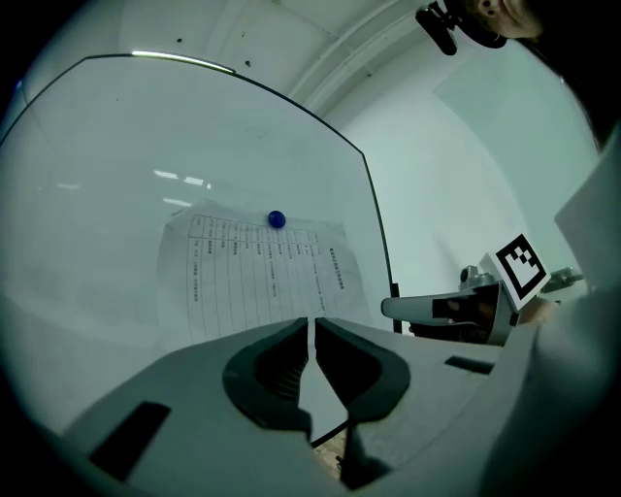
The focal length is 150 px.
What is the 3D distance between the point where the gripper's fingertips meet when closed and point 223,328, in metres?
0.129

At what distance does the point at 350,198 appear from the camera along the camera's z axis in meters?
0.407

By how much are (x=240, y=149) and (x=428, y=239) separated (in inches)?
38.08

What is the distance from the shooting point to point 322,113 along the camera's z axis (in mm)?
1785

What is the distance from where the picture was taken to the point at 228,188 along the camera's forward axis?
199 millimetres

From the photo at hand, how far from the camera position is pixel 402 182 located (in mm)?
890

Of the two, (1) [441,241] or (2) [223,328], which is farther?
(1) [441,241]

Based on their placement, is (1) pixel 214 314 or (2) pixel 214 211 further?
(2) pixel 214 211

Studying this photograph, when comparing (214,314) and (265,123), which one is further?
(265,123)

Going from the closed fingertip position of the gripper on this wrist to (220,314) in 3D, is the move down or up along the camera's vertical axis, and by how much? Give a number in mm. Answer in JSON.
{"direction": "down", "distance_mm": 27}

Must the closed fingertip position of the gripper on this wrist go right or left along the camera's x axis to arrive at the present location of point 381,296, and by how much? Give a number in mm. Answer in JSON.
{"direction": "right", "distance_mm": 194}

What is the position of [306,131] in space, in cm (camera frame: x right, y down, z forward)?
(-1.6, -34.7, 36.9)

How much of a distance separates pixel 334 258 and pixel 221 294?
0.211m

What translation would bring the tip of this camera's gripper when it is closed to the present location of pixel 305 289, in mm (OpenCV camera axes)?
(-18, 15, 123)

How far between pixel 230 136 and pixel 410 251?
38.82 inches

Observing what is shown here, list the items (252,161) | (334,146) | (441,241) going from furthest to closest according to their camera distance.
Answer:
(441,241) > (334,146) > (252,161)

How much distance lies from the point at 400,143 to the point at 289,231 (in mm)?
1283

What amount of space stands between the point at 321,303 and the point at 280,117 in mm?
467

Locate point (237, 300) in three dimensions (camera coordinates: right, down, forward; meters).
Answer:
(-0.094, 0.067, 0.169)

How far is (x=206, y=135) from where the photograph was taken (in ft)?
0.616

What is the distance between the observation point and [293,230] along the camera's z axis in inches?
10.00

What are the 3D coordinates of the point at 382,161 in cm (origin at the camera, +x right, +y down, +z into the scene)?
(58.1, -70.2, 102.4)

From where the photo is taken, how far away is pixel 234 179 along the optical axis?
0.682 ft

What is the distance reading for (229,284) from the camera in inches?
6.63

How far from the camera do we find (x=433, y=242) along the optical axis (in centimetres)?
70.4

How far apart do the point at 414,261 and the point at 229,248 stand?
94.1 centimetres

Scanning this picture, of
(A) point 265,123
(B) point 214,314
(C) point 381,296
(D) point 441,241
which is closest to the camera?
(B) point 214,314
